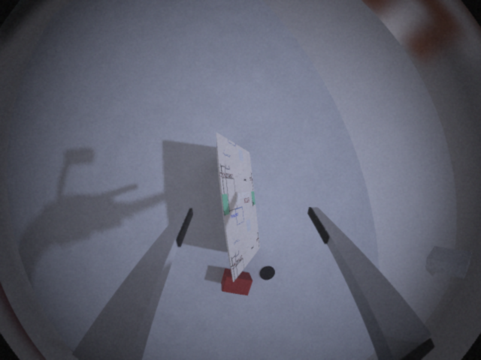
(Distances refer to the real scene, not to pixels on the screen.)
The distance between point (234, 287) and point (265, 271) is 6.0 centimeters.
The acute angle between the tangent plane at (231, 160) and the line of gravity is 27°.
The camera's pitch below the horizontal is 81°.
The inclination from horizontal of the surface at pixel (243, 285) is 0°.
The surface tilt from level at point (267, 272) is 0°.
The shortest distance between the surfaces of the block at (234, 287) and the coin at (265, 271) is 1.7 centimeters.
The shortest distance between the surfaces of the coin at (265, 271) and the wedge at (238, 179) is 3.4 centimeters.
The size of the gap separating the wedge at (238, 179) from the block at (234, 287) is 2.6 centimeters.
